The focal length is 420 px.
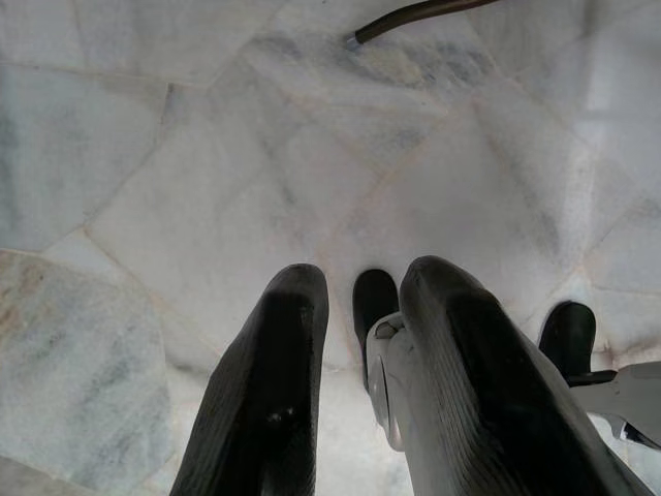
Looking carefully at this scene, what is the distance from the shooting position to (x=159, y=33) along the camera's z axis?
0.693 metres

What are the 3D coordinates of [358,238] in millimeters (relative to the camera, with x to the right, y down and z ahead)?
(39, -16, 667)

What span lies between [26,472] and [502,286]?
0.810m

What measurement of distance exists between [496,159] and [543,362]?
65.7 cm

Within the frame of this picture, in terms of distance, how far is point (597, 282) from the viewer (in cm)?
65.3

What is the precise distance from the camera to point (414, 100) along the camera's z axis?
0.673 meters

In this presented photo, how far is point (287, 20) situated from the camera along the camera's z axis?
68.4cm

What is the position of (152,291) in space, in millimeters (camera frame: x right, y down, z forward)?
(-292, 70, 676)

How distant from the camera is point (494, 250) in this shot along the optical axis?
662mm

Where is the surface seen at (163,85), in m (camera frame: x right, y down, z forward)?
(-0.279, -0.267, 0.689)

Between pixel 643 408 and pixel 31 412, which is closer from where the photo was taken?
pixel 643 408

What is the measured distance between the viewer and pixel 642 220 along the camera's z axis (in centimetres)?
65.6

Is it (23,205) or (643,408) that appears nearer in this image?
(643,408)

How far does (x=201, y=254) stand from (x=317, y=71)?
34.8 cm

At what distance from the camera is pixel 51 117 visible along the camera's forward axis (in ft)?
2.288

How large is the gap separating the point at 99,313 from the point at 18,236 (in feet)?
0.620

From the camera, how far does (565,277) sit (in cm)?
65.6

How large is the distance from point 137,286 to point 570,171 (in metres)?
0.713

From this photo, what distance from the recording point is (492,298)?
7.8cm

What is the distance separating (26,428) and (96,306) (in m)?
0.224
